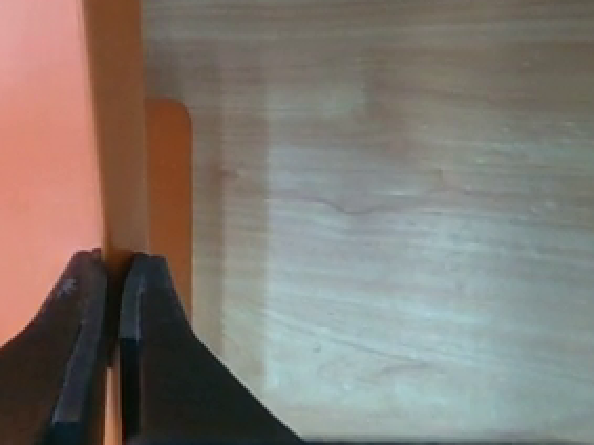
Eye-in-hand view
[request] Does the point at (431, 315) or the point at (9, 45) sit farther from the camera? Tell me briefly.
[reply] Probably the point at (431, 315).
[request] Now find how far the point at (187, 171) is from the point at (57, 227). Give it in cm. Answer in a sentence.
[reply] That's roughly 26cm.
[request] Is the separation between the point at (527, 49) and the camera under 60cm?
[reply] yes
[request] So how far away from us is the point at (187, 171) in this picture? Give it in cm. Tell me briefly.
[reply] 42cm.
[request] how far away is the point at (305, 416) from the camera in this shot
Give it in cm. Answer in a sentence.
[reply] It's about 42cm away.
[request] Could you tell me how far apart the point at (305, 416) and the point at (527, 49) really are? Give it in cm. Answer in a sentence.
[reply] That's roughly 19cm.
